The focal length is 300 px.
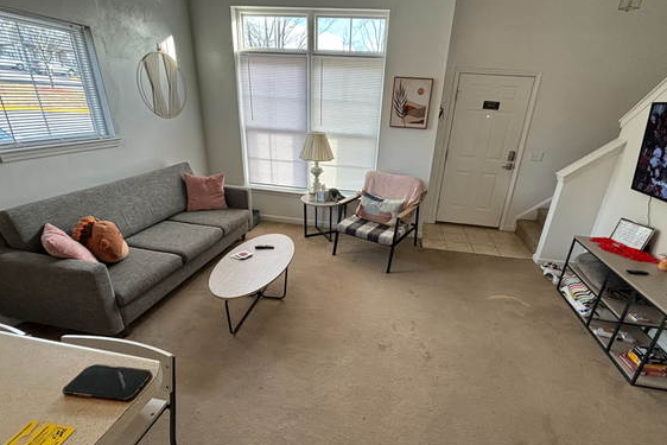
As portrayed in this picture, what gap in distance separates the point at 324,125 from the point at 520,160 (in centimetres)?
250

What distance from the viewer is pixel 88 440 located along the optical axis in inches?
28.8

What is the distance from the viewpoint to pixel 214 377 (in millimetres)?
1833

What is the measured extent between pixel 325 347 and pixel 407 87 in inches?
102

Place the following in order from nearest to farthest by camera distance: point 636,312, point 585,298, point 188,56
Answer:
1. point 636,312
2. point 585,298
3. point 188,56

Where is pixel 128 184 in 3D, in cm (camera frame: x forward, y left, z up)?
(273, 177, 34)

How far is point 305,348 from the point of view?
6.66 feet

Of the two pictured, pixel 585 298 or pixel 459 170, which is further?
pixel 459 170

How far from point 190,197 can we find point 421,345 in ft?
8.64

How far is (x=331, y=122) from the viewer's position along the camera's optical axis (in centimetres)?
343

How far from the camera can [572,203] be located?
2.79m

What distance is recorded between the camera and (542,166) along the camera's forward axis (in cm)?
353

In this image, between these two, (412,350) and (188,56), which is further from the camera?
(188,56)

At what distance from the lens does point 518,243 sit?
11.6 ft

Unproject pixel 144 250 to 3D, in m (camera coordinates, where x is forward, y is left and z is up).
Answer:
(2.41, 1.44, -0.21)

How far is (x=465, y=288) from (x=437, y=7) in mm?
2673

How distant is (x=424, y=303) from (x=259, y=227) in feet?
7.37

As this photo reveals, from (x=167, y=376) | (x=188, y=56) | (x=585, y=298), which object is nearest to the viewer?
(x=167, y=376)

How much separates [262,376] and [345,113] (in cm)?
271

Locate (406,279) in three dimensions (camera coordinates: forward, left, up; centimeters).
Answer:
(280, -71, -53)

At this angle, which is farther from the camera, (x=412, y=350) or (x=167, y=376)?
(x=412, y=350)

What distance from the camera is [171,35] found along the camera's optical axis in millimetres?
3086

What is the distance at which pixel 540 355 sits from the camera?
1.95m
